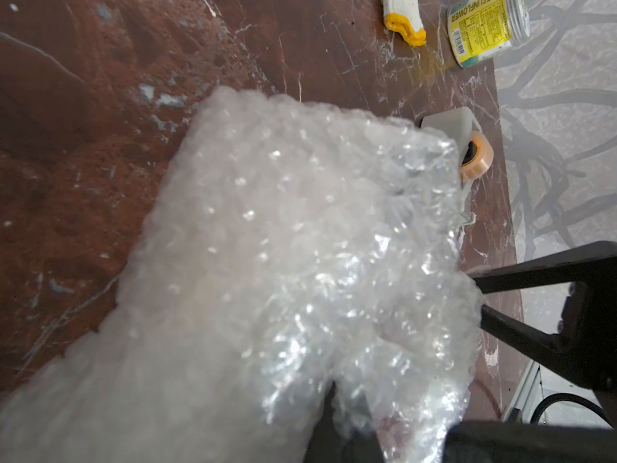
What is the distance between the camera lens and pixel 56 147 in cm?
11.9

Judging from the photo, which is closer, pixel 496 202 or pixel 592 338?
pixel 592 338

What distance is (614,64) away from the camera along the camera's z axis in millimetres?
473

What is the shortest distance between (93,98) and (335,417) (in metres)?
0.14

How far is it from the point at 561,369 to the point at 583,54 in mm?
657

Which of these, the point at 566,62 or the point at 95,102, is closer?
the point at 95,102

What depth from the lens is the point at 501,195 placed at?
1.709ft

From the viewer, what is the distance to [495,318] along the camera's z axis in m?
0.14

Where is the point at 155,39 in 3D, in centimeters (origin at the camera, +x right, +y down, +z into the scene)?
(-6.8, -8.2, 14.4)

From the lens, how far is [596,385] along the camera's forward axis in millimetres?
130

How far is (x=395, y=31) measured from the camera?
0.29 m

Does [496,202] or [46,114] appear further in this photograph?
[496,202]

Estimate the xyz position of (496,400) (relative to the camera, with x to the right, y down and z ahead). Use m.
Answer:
(0.275, 0.232, 0.411)

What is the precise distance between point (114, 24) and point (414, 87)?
0.28 meters

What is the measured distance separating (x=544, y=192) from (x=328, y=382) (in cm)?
69.5

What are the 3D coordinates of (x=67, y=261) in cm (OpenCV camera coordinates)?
(-8.6, 1.0, 11.8)

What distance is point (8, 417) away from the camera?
10.3 centimetres

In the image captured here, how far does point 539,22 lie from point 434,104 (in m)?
0.45

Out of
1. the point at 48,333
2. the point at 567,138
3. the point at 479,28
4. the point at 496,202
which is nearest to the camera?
the point at 48,333

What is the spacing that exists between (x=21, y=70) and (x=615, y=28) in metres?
0.79

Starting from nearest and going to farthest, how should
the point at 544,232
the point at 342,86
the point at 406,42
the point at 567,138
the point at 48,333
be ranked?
1. the point at 48,333
2. the point at 342,86
3. the point at 406,42
4. the point at 567,138
5. the point at 544,232

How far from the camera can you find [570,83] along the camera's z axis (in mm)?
521

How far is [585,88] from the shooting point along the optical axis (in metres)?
0.51
